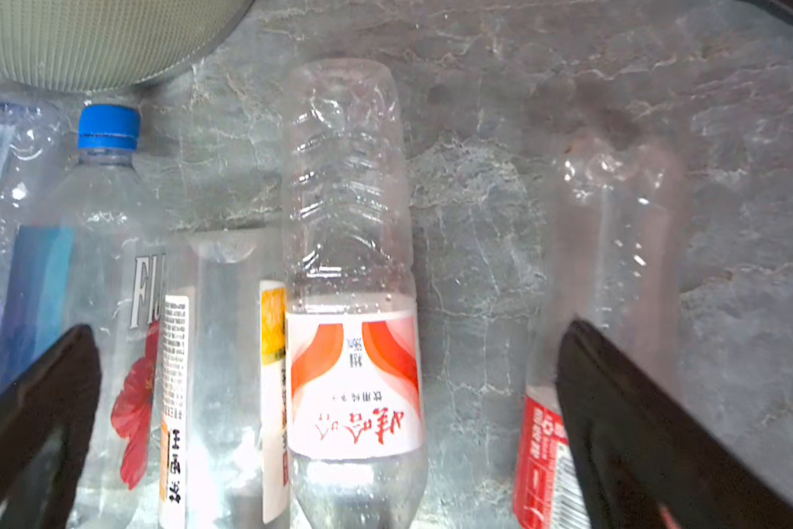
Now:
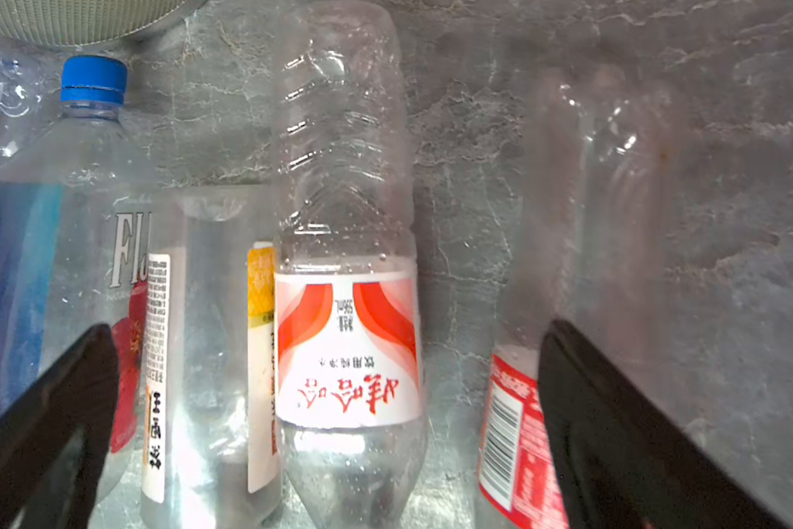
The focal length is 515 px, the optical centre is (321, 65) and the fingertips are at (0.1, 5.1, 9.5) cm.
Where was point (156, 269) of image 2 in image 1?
[174, 311]
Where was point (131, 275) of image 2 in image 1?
[147, 316]
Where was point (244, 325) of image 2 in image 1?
[257, 362]
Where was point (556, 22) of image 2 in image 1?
[536, 76]
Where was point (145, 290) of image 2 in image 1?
[160, 330]
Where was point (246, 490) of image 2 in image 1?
[261, 520]
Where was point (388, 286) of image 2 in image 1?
[393, 324]
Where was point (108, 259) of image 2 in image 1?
[121, 299]
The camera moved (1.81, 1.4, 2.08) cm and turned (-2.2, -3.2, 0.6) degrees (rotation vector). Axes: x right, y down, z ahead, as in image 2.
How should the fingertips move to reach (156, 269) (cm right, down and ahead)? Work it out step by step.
Match in image 1: (174, 311)
Lens distortion: small
Corrected for the turn = (174, 311) rotated by (2.2, 3.2, -0.6) degrees = (209, 285)
Parallax in x = 209 - 156 = 53 px
Pixels from centre = 209 - 321 = -112 px
Depth = (focal length · move right - pixels from centre · move ahead) / parallax = (515 · 1.81 - (-112) · 2.08) / 53 = (932.15 - (-232.96)) / 53 = 1165.11 / 53 = 22.0 cm
Right of the camera ≈ -7.0 cm
Down from the camera ≈ 8.1 cm
Offset = (right, down, depth) - fingertips = (-7.0, 8.1, 22.0) - (0.1, 5.1, 9.5) = (-7.1, 3.0, 12.5) cm
If I closed now, would that point be between the fingertips? no
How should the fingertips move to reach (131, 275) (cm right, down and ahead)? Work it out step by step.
Match in image 1: (147, 316)
Lens distortion: small
Corrected for the turn = (147, 316) rotated by (2.2, 3.2, -0.6) degrees = (184, 290)
Parallax in x = 184 - 131 = 53 px
Pixels from centre = 184 - 321 = -137 px
Depth = (focal length · move right - pixels from centre · move ahead) / parallax = (515 · 1.81 - (-137) · 2.08) / 53 = (932.15 - (-284.96)) / 53 = 1217.11 / 53 = 23.0 cm
Right of the camera ≈ -8.5 cm
Down from the camera ≈ 8.8 cm
Offset = (right, down, depth) - fingertips = (-8.5, 8.8, 23.0) - (0.1, 5.1, 9.5) = (-8.6, 3.7, 13.5) cm
If I closed now, would that point be between the fingertips? no
